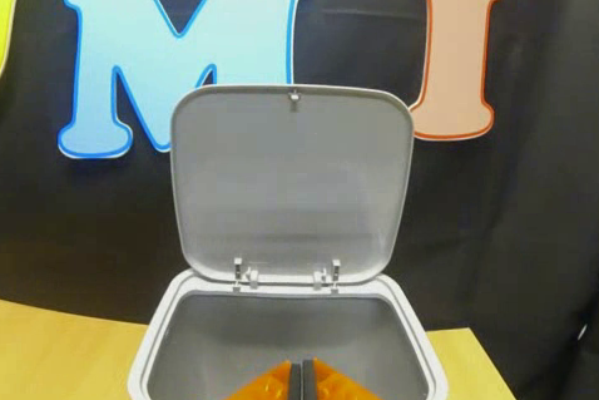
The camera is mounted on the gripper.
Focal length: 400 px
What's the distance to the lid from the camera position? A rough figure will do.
12 in

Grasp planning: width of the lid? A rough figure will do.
8 in

